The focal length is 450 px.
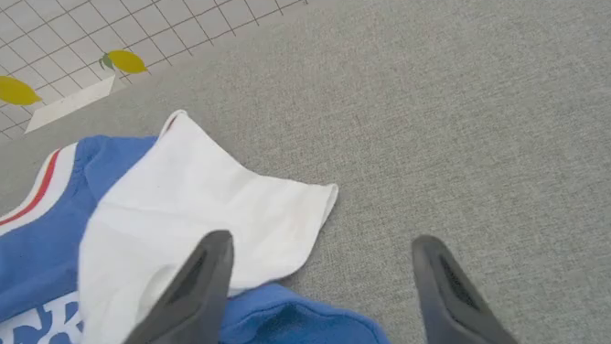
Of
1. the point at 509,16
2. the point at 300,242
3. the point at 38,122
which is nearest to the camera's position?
the point at 300,242

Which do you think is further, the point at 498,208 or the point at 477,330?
the point at 498,208

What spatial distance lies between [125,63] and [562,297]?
2.979ft

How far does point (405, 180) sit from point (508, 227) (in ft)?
0.155

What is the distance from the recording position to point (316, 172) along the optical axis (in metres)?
0.222

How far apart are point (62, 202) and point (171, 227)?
0.093 metres

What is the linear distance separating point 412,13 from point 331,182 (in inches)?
5.26

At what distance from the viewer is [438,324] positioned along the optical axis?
0.085 metres

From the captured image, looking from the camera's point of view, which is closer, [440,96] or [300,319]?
[300,319]

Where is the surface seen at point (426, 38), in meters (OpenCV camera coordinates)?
(0.068, -0.075, 0.259)

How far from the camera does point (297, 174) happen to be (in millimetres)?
225

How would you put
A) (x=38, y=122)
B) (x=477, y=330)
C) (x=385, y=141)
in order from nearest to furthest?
1. (x=477, y=330)
2. (x=385, y=141)
3. (x=38, y=122)

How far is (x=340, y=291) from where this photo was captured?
0.582 feet

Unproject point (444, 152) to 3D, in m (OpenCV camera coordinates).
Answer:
(0.062, -0.009, 0.202)

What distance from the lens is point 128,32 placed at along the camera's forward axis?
854mm

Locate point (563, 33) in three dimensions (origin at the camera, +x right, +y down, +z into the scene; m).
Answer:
(0.127, -0.068, 0.224)

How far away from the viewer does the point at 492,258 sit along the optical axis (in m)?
0.165

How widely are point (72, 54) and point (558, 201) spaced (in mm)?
922

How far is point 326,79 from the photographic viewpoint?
0.883 feet

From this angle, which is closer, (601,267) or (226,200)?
(601,267)

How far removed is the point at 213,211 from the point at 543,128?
15.3cm

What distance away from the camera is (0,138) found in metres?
1.009

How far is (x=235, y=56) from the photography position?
0.341m
